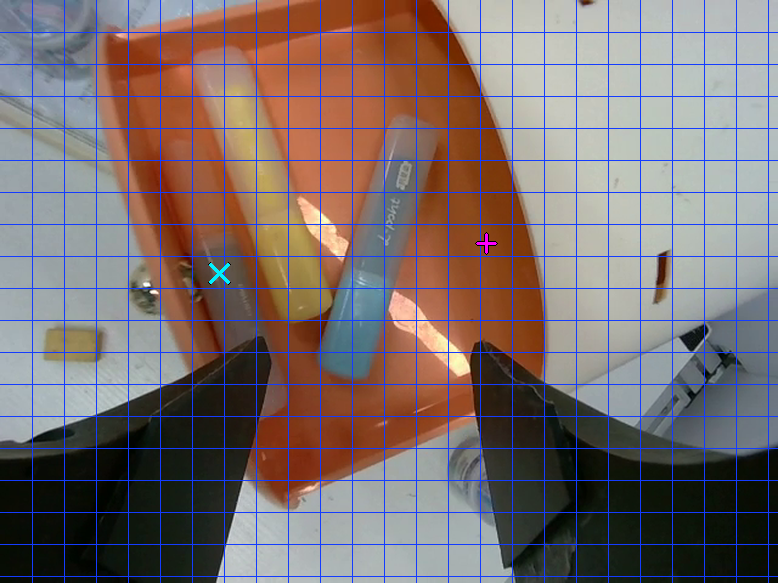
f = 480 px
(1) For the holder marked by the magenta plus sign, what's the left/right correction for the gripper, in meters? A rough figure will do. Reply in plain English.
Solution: The horizontal offset in the image from the tool tip to the holder marked by the magenta plus sign is 0.05 m right.
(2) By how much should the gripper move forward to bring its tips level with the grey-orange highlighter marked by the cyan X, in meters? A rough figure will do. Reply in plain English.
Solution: In the gripper's forward direction, the gap from the tips to the grey-orange highlighter marked by the cyan X measures 0.04 m.
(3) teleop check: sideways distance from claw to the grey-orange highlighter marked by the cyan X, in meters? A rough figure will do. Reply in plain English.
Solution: The off-center distance of the grey-orange highlighter marked by the cyan X from the gripper centerline is 0.06 m left.
